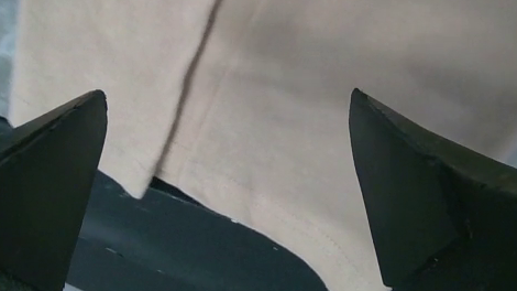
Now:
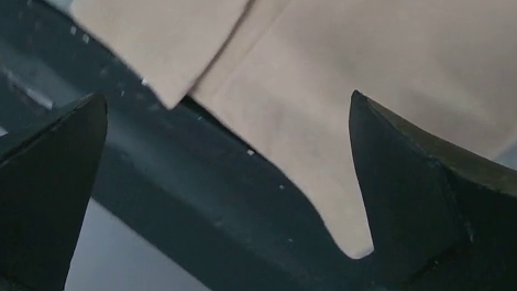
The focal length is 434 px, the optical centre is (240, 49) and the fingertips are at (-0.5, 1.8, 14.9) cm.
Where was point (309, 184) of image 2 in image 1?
[300, 246]
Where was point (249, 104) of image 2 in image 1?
[217, 176]
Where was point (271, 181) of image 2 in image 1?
[262, 246]
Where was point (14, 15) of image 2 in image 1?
out of view
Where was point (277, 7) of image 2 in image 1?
[218, 75]
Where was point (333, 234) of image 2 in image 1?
out of view
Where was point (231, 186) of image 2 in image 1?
[225, 259]
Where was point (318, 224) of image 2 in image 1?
[321, 282]
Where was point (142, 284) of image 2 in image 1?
out of view
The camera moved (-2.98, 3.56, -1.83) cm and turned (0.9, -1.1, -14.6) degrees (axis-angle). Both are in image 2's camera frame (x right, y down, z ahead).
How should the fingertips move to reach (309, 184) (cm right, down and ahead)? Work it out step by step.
Same point in image 1: (300, 246)
Lens distortion: small
Corrected for the turn = (300, 246) rotated by (-0.9, 1.1, 14.6) degrees = (256, 265)
Shift in y = 265 - 184 = 81 px
Pixels from centre = 265 - 49 = 216 px
Depth = (focal length * move down - pixels from centre * move ahead) / shift = (434 * 3.56 - 216 * (-1.83)) / 81 = (1545.04 - (-395.28)) / 81 = 1940.32 / 81 = 24.0 cm
Right of the camera = (x - centre x) * depth / focal length = (309 - 240) * 24.0 / 434 = 3.8 cm
Down from the camera = (y - centre y) * depth / focal length = (184 - 49) * 24.0 / 434 = 7.5 cm
Offset = (right, down, depth) - fingertips = (3.8, 7.5, 24.0) - (-0.5, 1.8, 14.9) = (4.3, 5.7, 9.1) cm
Would the fingertips close on that exact spot? no
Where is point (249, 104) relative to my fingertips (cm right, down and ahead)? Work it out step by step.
Same point in image 1: (217, 176)
Lens distortion: small
Corrected for the turn = (217, 176) rotated by (-0.9, 1.1, 14.6) degrees = (193, 174)
Shift in y = 174 - 104 = 70 px
Pixels from centre = 174 - 49 = 125 px
Depth = (focal length * move down - pixels from centre * move ahead) / shift = (434 * 3.56 - 125 * (-1.83)) / 70 = (1545.04 - (-228.75)) / 70 = 1773.79 / 70 = 25.3 cm
Right of the camera = (x - centre x) * depth / focal length = (249 - 240) * 25.3 / 434 = 0.5 cm
Down from the camera = (y - centre y) * depth / focal length = (104 - 49) * 25.3 / 434 = 3.2 cm
Offset = (right, down, depth) - fingertips = (0.5, 3.2, 25.3) - (-0.5, 1.8, 14.9) = (1.0, 1.4, 10.4) cm
Would the fingertips close on that exact spot? no
